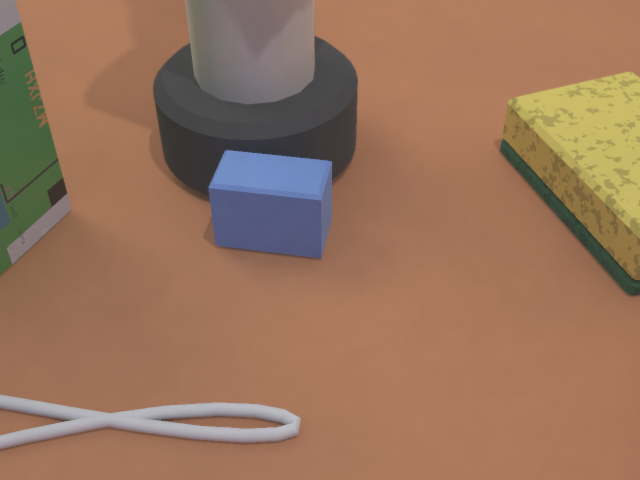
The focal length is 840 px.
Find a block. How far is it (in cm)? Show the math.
Position in the image: (272, 203)
Edges: (210, 197), (331, 210)
Size in pixels = √((331 − 210)² + (210 − 197)²) = 122 px
Physical size ≈ 4.1 cm
Distance = focal length × physical size ÷ size in pixels = 840 × 4.1 ÷ 122 = 28.2 cm
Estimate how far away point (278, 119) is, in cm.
28.5
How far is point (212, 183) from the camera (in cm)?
27.1
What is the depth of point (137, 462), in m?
0.23
